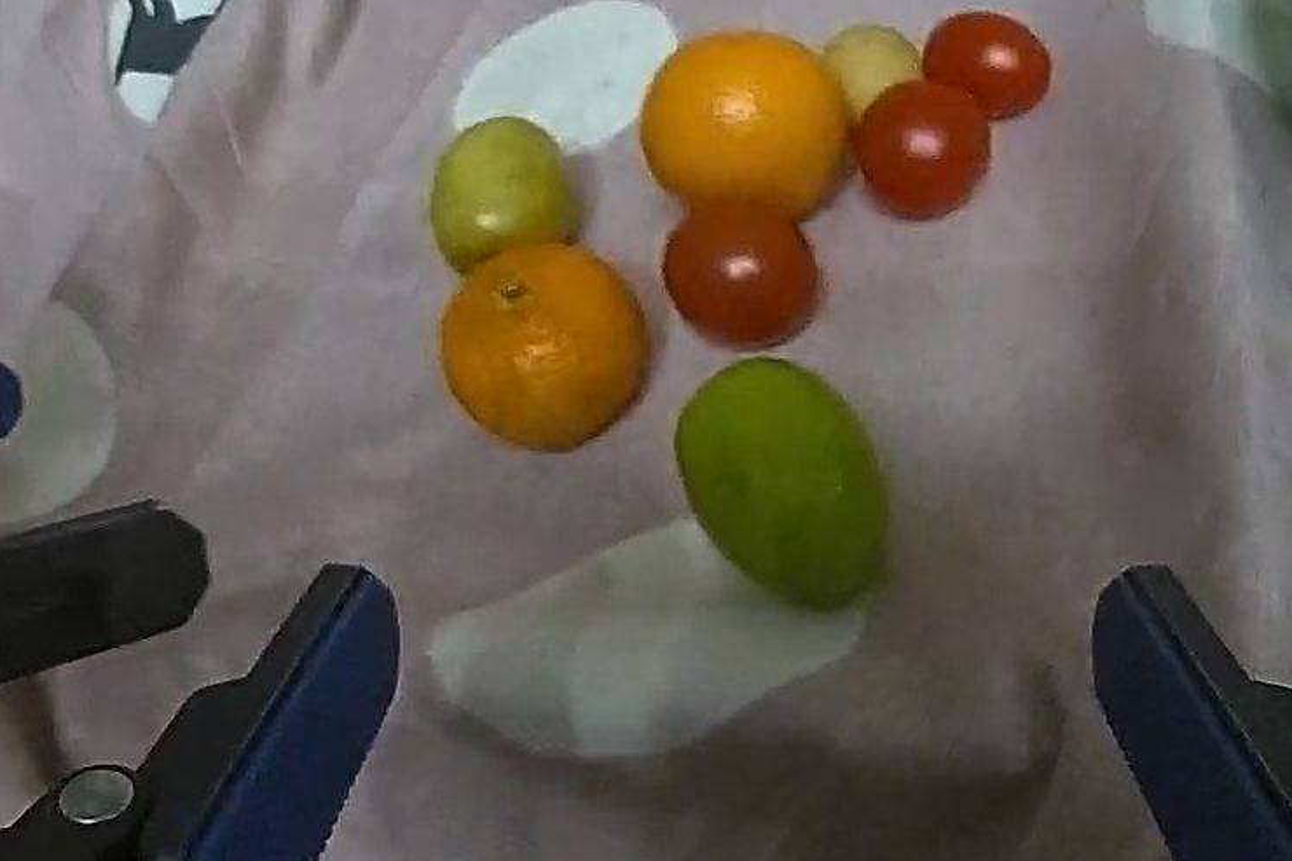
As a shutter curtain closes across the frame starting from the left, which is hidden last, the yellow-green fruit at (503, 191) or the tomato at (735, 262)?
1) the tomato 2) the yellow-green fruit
1) the tomato

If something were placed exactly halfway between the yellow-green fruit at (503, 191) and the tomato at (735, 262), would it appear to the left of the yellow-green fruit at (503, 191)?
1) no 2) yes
1) no

